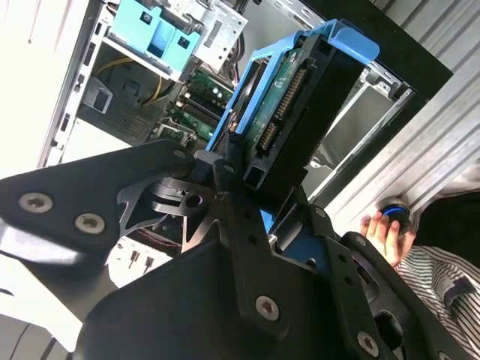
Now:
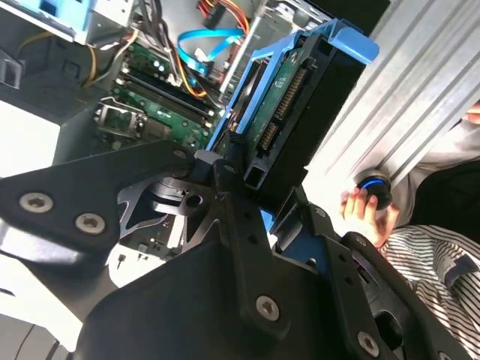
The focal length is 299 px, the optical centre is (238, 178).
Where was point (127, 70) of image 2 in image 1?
[189, 95]
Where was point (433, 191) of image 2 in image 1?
[436, 216]
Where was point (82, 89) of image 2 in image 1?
[141, 108]
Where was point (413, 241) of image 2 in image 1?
[414, 261]
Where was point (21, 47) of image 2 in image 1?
[100, 71]
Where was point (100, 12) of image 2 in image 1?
[199, 56]
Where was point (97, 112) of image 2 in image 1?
[154, 130]
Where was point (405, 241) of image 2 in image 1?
[406, 259]
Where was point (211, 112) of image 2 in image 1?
hidden
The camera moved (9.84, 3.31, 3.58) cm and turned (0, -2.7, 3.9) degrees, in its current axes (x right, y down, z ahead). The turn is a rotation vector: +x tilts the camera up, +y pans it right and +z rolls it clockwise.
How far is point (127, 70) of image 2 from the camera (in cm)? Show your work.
Same point in image 1: (189, 95)
Lens distortion: small
Corrected for the turn = (189, 95) rotated by (0, 2.7, -3.9) degrees = (198, 99)
Disparity in x = 198 − 127 = 71 px
Pixels from centre = 198 − 238 = -40 px
Depth = (focal length × move right − pixels from centre × move ahead) / disparity = (299 × 9.84 − (-40) × 3.58) / 71 = (2942.16 − (-143.2)) / 71 = 3085.36 / 71 = 43.5 cm
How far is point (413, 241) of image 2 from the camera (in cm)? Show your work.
Same point in image 1: (414, 261)
Lens distortion: small
Corrected for the turn = (414, 261) rotated by (0, 2.7, -3.9) degrees = (439, 250)
Disparity in x = 439 − 413 = 26 px
Pixels from centre = 439 − 238 = 201 px
Depth = (focal length × move right − pixels from centre × move ahead) / disparity = (299 × 9.84 − 201 × 3.58) / 26 = (2942.16 − 719.58) / 26 = 2222.58 / 26 = 85.5 cm
